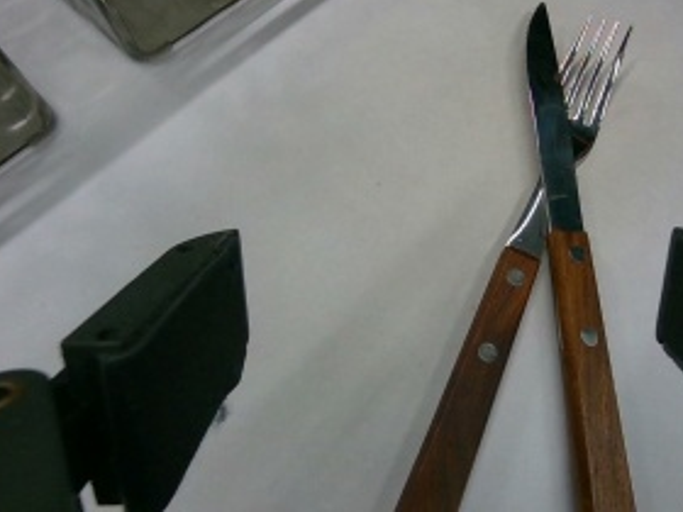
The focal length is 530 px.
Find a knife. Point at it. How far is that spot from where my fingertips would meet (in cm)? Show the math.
Where the fingertips would meet: at (457, 255), depth ≈ 11.4 cm
Knife: at (589, 396), depth ≈ 16.0 cm
Ahead = object depth - fingertip depth = 16.0 - 11.4 = 4.6 cm
Right of the fingertips ≈ 4.4 cm
Down from the fingertips ≈ 4.6 cm
Distance = sqrt(ahead^2 + right^2 + down^2) = sqrt(4.6^2 + 4.4^2 + 4.6^2) = 7.9 cm
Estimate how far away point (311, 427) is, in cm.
16.1
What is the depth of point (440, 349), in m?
0.173
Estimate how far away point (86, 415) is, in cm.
6.3
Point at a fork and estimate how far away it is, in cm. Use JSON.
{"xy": [440, 476], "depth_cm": 14.8}
